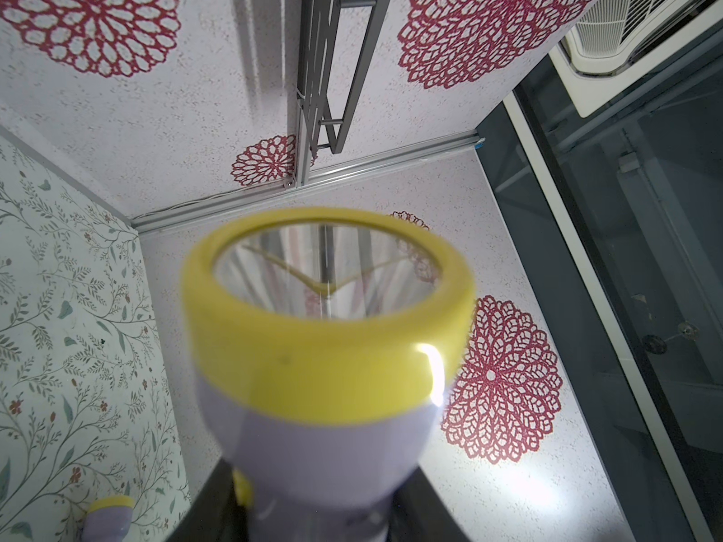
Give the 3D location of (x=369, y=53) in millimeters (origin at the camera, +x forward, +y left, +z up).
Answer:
(307, -6, 205)

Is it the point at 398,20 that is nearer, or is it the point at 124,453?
the point at 124,453

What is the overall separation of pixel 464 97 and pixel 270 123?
46.2cm

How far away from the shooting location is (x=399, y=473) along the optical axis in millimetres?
64

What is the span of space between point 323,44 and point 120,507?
1.705 ft

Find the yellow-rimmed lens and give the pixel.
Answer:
(328,277)

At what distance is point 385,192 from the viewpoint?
87.4 centimetres

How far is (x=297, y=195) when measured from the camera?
78.6 cm

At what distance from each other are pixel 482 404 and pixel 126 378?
2.635 feet

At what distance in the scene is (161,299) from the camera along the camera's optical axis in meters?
0.676

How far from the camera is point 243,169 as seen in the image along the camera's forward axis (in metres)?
0.646

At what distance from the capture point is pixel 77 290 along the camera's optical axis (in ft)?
1.201

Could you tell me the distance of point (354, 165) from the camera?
0.827 metres

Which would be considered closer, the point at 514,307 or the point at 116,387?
the point at 116,387

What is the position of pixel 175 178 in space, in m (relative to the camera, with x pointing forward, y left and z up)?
(0.577, 0.383, 0.178)

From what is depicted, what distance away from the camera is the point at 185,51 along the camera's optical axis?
0.359m

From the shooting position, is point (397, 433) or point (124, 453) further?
point (124, 453)

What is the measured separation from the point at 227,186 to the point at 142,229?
0.212 m
